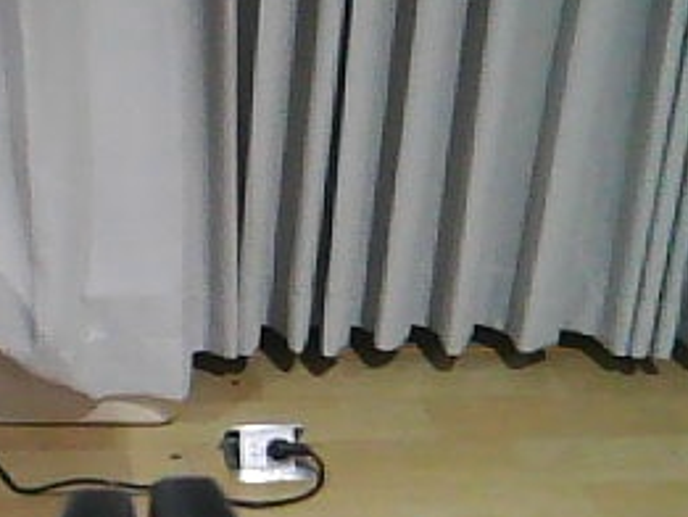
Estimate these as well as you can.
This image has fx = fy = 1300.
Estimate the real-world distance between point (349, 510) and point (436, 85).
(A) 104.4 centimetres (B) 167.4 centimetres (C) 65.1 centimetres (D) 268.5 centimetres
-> C
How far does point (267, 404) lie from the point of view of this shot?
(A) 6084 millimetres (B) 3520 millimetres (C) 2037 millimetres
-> C
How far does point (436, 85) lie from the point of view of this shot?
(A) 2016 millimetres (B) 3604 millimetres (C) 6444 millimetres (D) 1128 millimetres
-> A
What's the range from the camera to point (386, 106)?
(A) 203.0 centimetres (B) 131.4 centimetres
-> A
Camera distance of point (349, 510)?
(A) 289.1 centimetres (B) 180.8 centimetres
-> B
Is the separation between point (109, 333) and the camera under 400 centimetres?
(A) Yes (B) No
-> A
